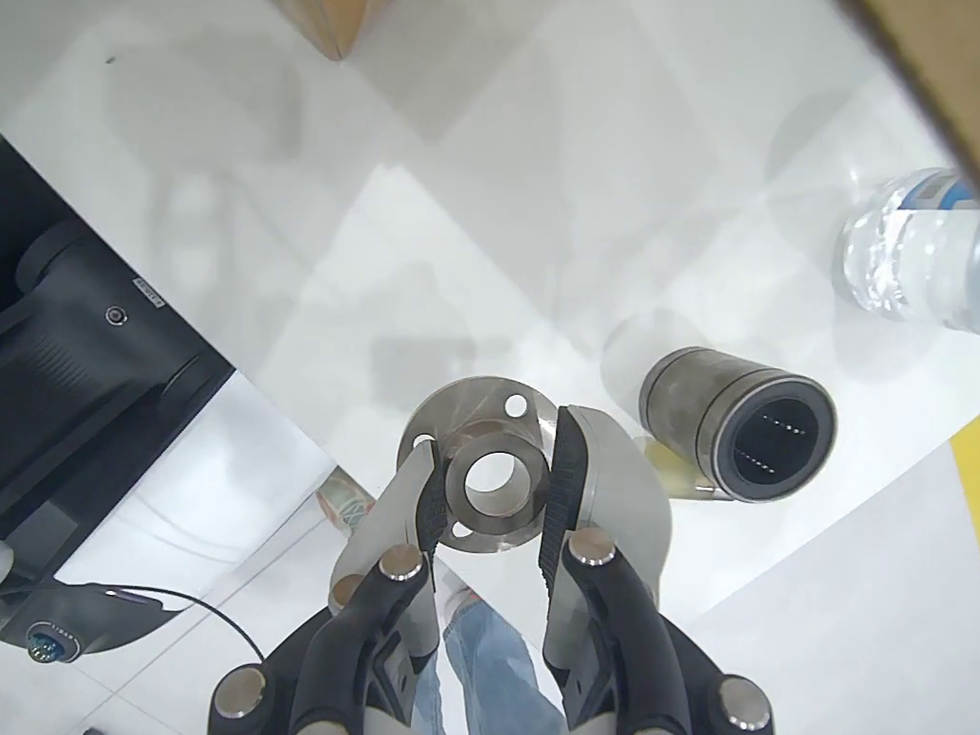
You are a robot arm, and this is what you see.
Suppose a depth sensor's output is colored so far things are bright and near things are dark. Which of the round steel flange or the grey metal cylinder near (x=705, y=404) shows up brighter? -> the grey metal cylinder
If my eyes are on the grey metal cylinder near (x=705, y=404) and I'm where the camera is, should I glance left or right to spot the round steel flange? -> left
If the round steel flange and the grey metal cylinder near (x=705, y=404) were towed in a line straight toward the camera, would the round steel flange be in front? -> yes
Swiping on a touchscreen showing this image from the round steel flange straight over to the grey metal cylinder near (x=705, y=404), would the swipe go left or right? -> right
